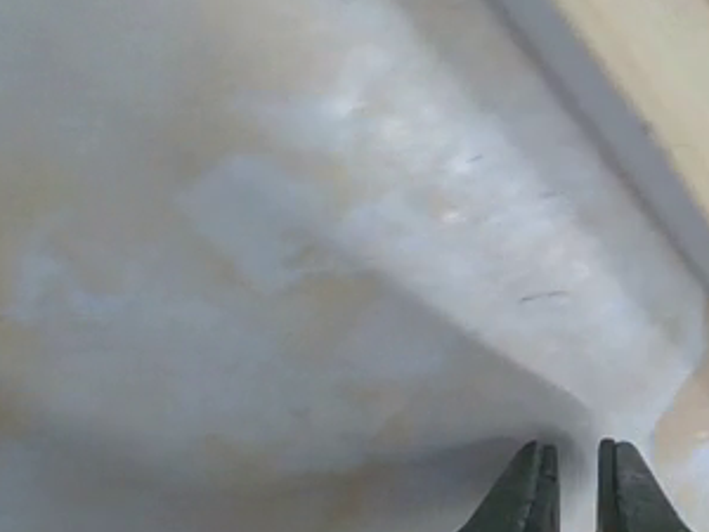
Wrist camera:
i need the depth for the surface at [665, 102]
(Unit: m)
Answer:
0.115 m.
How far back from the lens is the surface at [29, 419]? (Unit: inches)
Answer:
5.2 in.
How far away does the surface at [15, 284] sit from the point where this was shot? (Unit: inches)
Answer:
5.0 in.
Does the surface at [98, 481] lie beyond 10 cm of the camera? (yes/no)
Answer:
Yes.
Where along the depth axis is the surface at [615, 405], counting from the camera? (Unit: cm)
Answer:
14.9 cm.
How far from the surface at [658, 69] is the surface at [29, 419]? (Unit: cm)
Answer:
8.6 cm.
